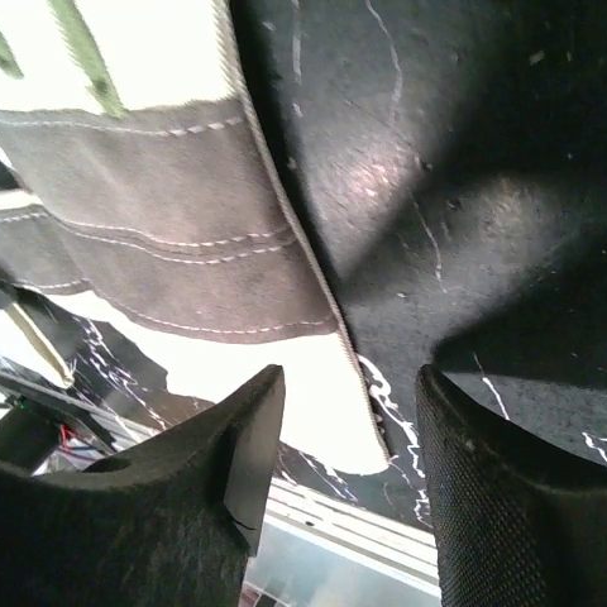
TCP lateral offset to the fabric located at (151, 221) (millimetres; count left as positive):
55
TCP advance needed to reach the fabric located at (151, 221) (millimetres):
25
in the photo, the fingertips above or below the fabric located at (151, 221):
below
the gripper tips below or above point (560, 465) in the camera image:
above
